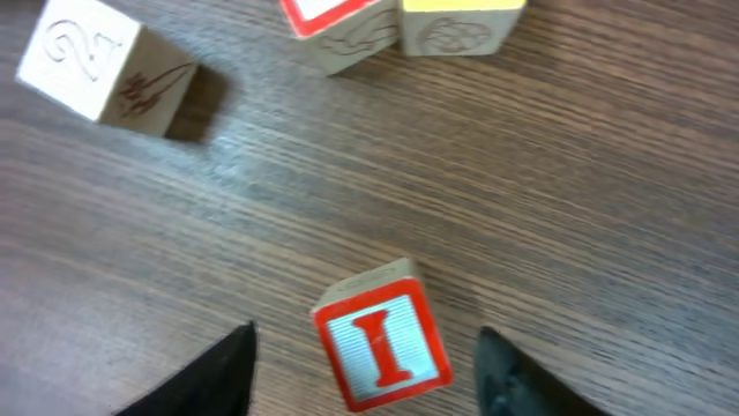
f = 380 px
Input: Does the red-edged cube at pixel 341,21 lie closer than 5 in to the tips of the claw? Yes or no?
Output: Yes
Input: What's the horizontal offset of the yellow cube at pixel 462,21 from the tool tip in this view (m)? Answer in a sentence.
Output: Centering the tool tip on the yellow cube at pixel 462,21 calls for a sideways translation of 0.025 m to the right.
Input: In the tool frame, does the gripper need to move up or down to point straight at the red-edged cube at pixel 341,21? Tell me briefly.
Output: Shift up.
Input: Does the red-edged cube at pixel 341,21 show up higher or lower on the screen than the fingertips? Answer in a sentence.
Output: In the camera image, the red-edged cube at pixel 341,21 appears higher than the fingertips.
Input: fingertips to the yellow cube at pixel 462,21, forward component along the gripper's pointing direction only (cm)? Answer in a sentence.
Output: Only counting the approach direction, the yellow cube at pixel 462,21 is forward of the fingertip plane by 3.5 cm.
